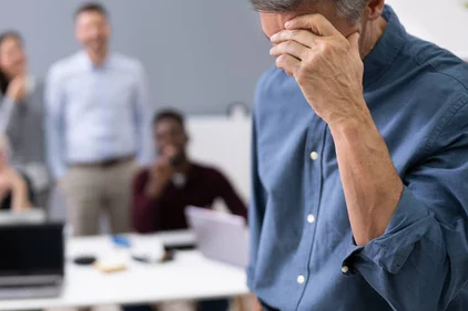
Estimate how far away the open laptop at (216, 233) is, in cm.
243.0
